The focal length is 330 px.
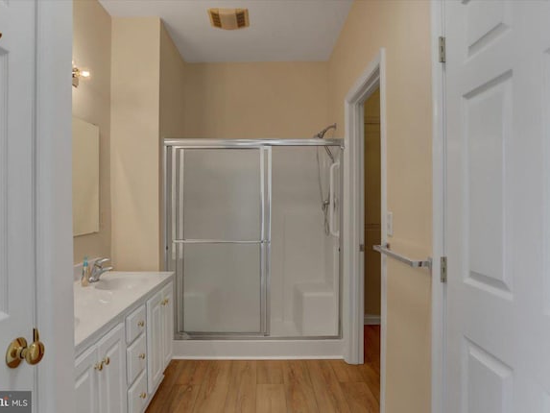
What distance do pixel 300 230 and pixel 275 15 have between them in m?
1.86

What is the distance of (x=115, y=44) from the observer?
2725mm

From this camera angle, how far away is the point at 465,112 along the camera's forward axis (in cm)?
109

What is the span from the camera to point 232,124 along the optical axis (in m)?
3.76

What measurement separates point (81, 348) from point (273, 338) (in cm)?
195

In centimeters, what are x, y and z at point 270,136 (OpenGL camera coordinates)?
(-6, 80, -377)

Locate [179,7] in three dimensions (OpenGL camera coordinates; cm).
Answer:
(-76, 158, -261)

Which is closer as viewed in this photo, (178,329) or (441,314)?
(441,314)

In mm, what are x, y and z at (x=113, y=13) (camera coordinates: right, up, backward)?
(-1318, 1572, -2674)

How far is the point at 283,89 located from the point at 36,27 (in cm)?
307

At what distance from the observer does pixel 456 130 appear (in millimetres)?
1133

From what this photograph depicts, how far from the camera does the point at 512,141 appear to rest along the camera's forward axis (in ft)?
2.83

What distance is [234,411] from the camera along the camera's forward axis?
213cm

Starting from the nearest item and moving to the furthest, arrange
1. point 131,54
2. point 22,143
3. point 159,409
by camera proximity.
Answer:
point 22,143
point 159,409
point 131,54

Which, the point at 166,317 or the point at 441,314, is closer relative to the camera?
the point at 441,314

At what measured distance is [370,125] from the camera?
3.77m

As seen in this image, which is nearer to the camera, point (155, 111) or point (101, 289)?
point (101, 289)

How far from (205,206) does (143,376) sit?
4.75 ft

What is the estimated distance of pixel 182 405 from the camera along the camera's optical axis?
219 centimetres

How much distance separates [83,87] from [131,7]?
0.84m

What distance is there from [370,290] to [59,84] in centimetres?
359

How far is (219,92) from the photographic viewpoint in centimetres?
372

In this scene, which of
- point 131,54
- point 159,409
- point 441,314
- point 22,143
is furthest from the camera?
point 131,54
